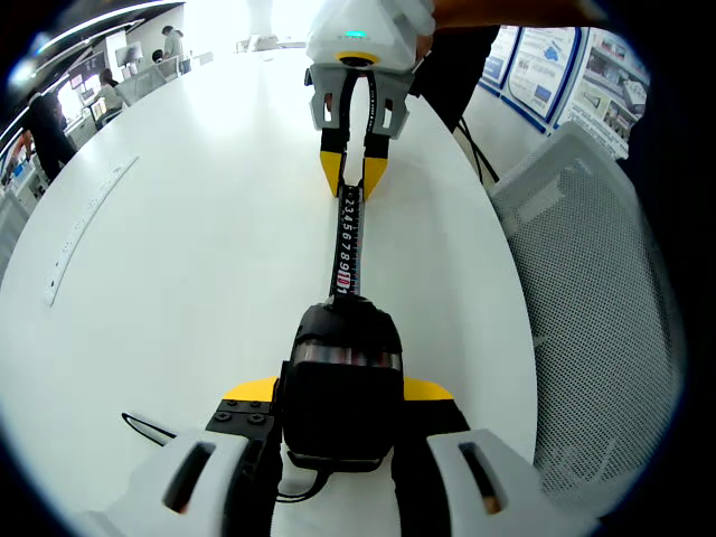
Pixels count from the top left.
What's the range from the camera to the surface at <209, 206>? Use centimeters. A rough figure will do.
21
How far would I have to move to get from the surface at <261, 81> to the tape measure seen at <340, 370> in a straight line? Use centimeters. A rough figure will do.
75
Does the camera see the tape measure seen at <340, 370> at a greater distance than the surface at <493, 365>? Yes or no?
No.
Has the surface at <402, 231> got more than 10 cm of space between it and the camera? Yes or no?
Yes.
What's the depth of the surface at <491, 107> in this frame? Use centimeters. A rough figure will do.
151
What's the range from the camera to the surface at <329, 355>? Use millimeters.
76
